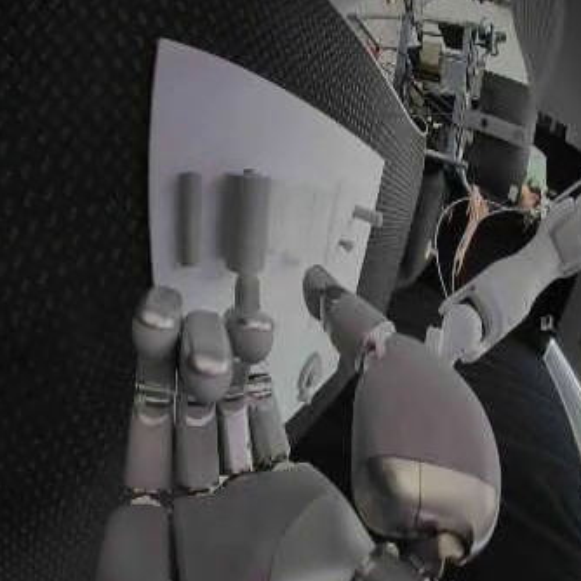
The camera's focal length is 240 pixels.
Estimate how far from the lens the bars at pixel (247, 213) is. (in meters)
~0.16 m
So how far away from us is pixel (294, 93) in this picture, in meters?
~0.20 m
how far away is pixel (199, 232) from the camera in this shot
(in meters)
~0.16 m
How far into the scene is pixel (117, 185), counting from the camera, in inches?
~4 in
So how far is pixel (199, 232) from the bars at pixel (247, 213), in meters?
~0.04 m
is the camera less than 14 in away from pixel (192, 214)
Yes
